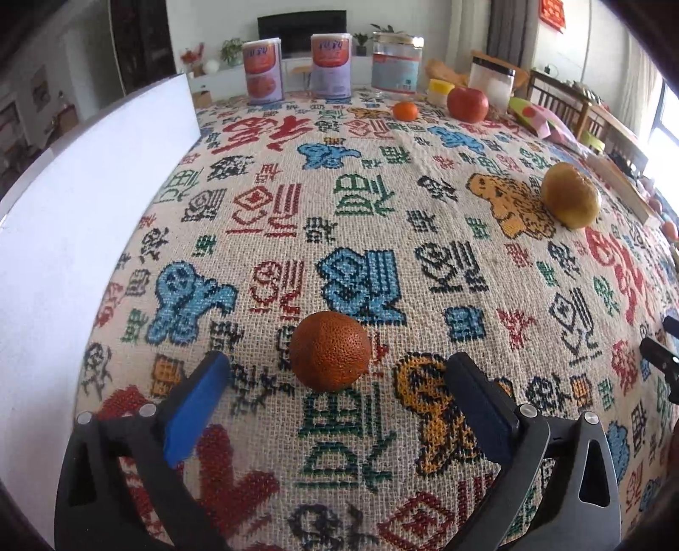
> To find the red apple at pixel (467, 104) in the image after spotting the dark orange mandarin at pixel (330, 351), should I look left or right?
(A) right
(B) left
A
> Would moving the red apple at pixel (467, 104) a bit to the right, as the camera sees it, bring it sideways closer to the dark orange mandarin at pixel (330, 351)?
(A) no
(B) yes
A
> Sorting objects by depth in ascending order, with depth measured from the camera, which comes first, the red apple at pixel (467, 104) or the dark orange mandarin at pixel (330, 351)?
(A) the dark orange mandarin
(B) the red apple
A
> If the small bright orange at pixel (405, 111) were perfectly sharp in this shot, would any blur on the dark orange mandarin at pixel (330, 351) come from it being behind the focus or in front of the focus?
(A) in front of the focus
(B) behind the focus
A
